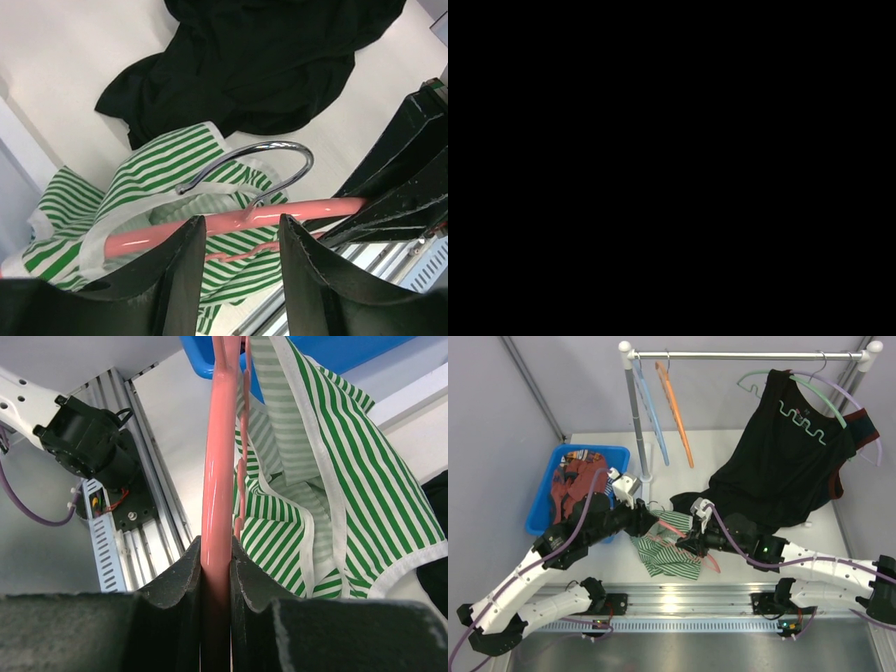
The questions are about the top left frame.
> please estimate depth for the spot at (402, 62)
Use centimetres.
Somewhere near 60 centimetres.
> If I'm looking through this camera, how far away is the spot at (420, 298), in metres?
0.03 metres.
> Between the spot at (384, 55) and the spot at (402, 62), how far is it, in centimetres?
Somewhere around 4 centimetres.
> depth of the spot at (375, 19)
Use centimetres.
The spot at (375, 19) sits about 54 centimetres away.
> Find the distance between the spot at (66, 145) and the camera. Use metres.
Depth: 0.43 metres.
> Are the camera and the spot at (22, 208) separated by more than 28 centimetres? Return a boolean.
true
